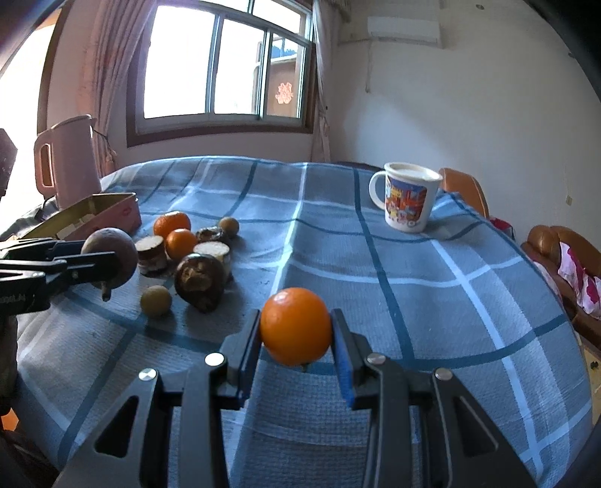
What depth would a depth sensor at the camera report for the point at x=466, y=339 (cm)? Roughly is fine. 15 cm.
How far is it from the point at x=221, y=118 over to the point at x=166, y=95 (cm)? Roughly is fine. 47 cm.
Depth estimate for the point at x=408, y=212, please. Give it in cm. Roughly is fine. 31 cm.
